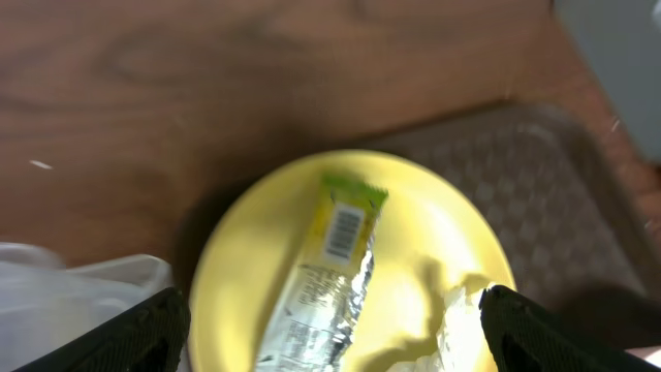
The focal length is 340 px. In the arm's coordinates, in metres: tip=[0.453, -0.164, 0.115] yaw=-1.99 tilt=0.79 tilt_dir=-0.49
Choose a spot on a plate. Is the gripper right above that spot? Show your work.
Plate: pixel (439, 253)
Spot straight below the gripper: (318, 304)
Error right in the picture ≈ 0.077 m
Error up in the picture ≈ 0.031 m
Picture right, in the arm's axes = (cos(yaw), sin(yaw)) = (cos(-1.99), sin(-1.99)) = (-0.407, -0.913)
Picture up, in the arm's axes = (-sin(yaw), cos(yaw)) = (0.913, -0.407)
Move = error right × picture right + error up × picture up = 0.077 × (-0.407, -0.913) + 0.031 × (0.913, -0.407) = (-0.003, -0.083) m
Target = tip + move = (0.453, -0.164) + (-0.003, -0.083) = (0.450, -0.247) m
Length of the move = √((-0.003)² + (-0.083)²) = 0.083 m
Lined up (within 0.02 m)? 0.083 ≥ 0.02, so no
